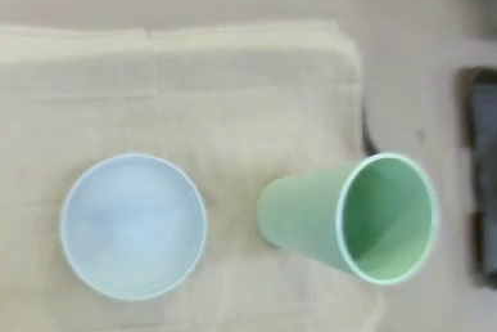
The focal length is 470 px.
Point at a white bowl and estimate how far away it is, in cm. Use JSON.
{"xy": [134, 214], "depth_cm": 40.7}
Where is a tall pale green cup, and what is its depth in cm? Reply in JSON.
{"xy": [362, 216], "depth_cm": 37.2}
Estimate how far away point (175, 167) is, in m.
0.403
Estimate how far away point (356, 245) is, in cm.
37.5
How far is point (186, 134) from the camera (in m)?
0.425
